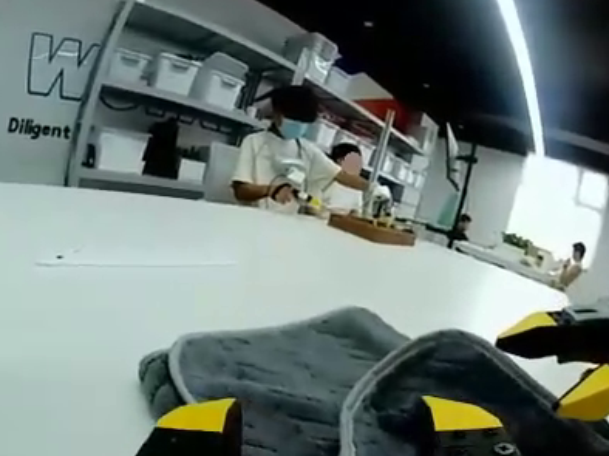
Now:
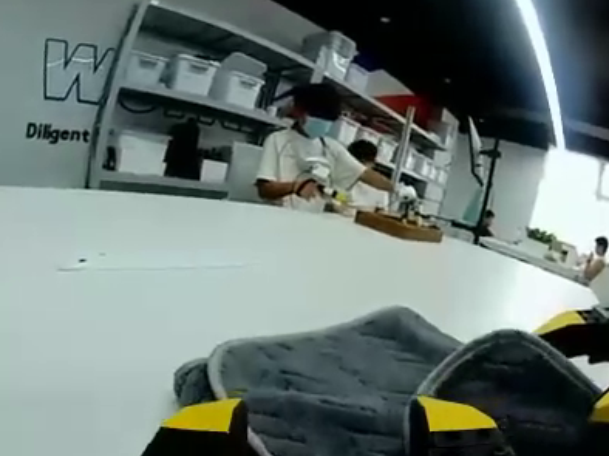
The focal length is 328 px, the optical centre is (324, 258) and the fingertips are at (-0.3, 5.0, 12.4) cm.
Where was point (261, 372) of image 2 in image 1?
[218, 363]
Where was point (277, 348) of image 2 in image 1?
[235, 342]
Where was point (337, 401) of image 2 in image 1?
[286, 391]
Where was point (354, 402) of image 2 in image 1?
[301, 393]
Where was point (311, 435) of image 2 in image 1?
[258, 421]
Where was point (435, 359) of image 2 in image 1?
[381, 356]
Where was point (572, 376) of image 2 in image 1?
[515, 375]
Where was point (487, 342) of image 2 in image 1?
[431, 340]
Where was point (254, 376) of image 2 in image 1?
[211, 366]
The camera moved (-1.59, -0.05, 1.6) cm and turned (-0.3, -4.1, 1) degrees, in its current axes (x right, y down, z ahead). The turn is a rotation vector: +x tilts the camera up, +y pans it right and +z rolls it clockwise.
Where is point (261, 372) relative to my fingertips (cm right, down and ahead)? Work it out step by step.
Same point in image 1: (218, 363)
Lens distortion: too large to triangulate
Estimated depth ≈ 18.6 cm
Right of the camera ≈ -3.8 cm
Down from the camera ≈ 6.9 cm
From the fingertips = (right, down, depth) - fingertips = (-3.8, 6.9, 18.6) - (-0.3, 5.0, 12.4) = (-3.5, 1.9, 6.2) cm
Is that point where the fingertips would close? no
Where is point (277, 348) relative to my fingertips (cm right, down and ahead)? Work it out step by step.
Same point in image 1: (235, 342)
Lens distortion: too large to triangulate
Estimated depth ≈ 21.5 cm
Right of the camera ≈ -3.2 cm
Down from the camera ≈ 6.1 cm
From the fingertips = (right, down, depth) - fingertips = (-3.2, 6.1, 21.5) - (-0.3, 5.0, 12.4) = (-2.9, 1.1, 9.1) cm
Is that point where the fingertips would close? no
